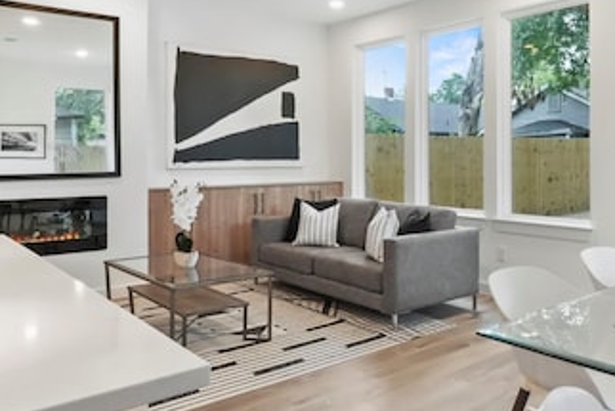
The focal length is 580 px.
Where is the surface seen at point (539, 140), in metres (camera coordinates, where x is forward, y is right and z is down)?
(4.61, 1.95, -0.54)

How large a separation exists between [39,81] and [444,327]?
3688 millimetres

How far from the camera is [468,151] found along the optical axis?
5.27 metres

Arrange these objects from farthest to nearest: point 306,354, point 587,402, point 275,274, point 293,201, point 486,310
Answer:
point 293,201 > point 275,274 > point 486,310 > point 306,354 > point 587,402

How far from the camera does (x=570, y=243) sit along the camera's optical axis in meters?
4.29

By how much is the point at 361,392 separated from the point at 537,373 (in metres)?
1.32

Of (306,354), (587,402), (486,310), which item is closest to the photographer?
(587,402)

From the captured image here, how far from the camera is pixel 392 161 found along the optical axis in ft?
20.2

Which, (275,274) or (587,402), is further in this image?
(275,274)

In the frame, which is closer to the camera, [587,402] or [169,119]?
[587,402]

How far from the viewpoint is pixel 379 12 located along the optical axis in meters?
6.01

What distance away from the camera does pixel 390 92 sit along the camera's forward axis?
20.0ft

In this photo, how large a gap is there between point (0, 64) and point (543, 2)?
167 inches

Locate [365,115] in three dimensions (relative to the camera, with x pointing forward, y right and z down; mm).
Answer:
(6482, 669, -1012)

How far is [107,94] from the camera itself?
17.4 ft

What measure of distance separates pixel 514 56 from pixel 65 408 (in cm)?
468

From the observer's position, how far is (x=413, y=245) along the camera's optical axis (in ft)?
13.4

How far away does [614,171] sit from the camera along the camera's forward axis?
12.9 feet

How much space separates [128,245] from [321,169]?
229 cm

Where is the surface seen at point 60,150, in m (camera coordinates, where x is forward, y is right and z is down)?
(5.18, -1.93, -0.47)

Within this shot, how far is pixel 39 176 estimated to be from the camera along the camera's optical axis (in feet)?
16.8

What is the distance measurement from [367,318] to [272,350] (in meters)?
0.90

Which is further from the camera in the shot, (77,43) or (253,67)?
(253,67)
